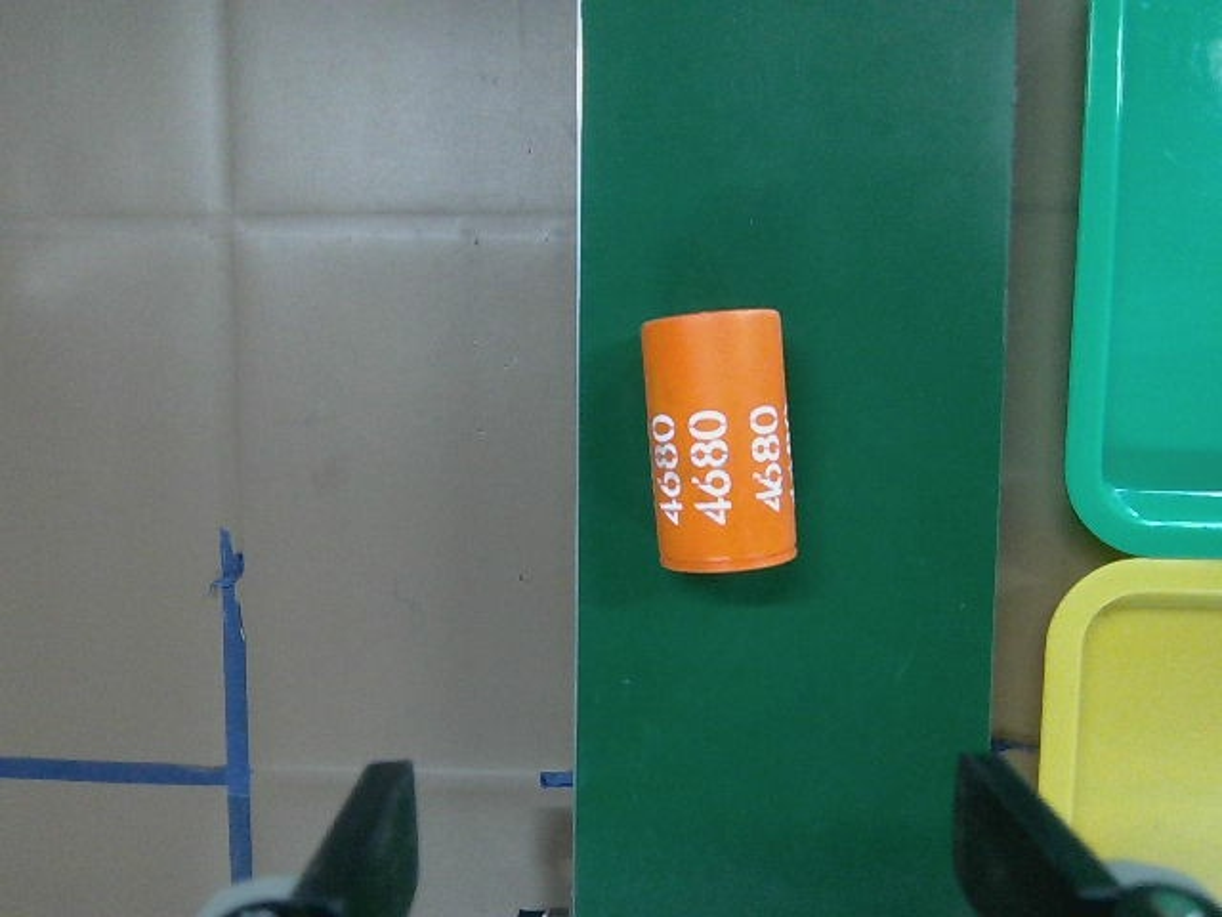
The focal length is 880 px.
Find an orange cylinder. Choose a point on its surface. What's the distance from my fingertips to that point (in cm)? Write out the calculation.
Where the fingertips would meet: at (682, 784), depth ~ 16.0 cm
Orange cylinder: at (715, 363), depth ~ 27.4 cm
Forward = object depth - fingertip depth = 27.4 - 16.0 = 11.4 cm
Right of the fingertips ~ 1.8 cm
Down from the fingertips ~ -8.8 cm
Distance = sqrt(forward**2 + right**2 + down**2) = sqrt(11.4**2 + 1.8**2 + (-8.8)**2) = 14.5 cm
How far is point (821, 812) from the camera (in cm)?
31.9
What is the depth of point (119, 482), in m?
0.395
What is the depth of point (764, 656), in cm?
31.5
